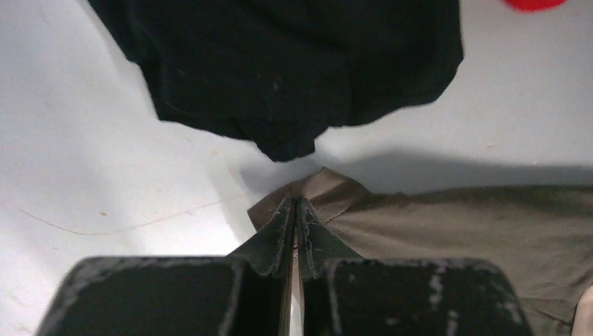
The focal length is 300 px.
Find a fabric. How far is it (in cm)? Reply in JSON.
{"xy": [268, 70], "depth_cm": 10.8}
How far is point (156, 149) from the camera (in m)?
0.153
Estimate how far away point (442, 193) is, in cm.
16.9
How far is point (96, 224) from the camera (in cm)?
17.3
